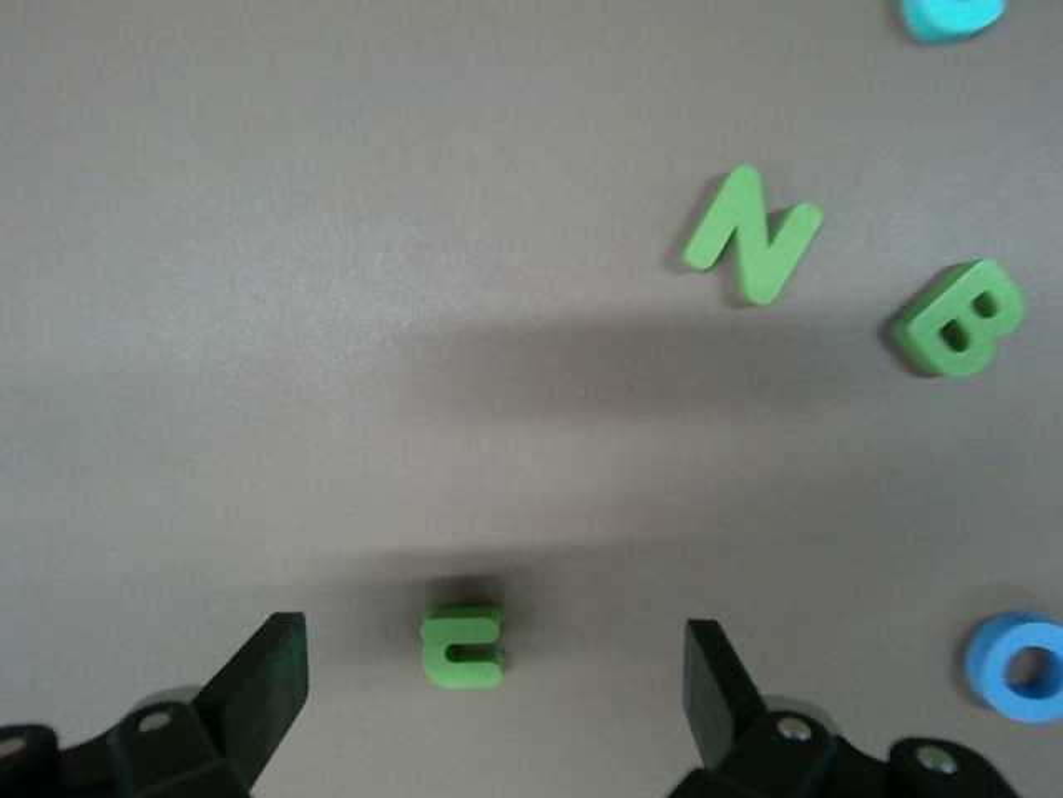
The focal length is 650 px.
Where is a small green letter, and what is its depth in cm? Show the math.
Location: (947, 331)
Edge pixels: (933, 287), (993, 354)
Span in pixels = √((993 - 933)² + (354 - 287)²) = 90 px
Physical span ≈ 2.6 cm
Distance = focal length · physical span / span in pixels = 650 · 2.6 / 90 = 18.8 cm
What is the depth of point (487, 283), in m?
0.190
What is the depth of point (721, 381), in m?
0.194
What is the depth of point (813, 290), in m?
0.191
